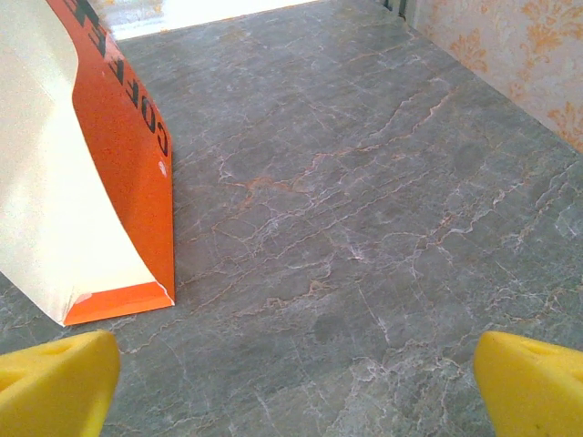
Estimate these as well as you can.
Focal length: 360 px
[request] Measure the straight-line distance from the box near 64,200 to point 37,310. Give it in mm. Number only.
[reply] 82
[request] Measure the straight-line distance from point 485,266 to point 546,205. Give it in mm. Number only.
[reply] 62
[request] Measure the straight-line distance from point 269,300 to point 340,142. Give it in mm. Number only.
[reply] 127
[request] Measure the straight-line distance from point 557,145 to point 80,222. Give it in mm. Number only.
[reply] 282
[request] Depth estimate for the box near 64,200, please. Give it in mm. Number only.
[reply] 134
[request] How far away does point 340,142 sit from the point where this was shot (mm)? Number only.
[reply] 250
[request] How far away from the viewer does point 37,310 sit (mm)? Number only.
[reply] 179
